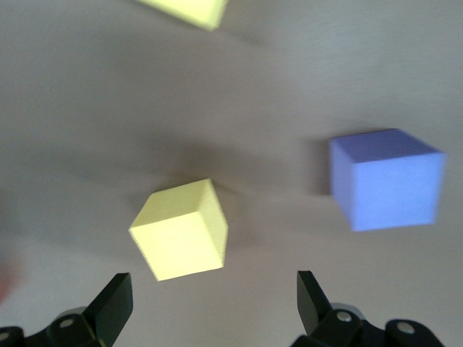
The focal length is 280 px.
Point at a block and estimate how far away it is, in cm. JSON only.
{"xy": [388, 173], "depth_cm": 20.2}
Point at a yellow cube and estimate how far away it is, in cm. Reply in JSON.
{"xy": [205, 14], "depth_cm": 16.2}
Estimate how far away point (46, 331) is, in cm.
10.0
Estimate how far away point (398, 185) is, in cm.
20.5
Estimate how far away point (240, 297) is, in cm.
33.8
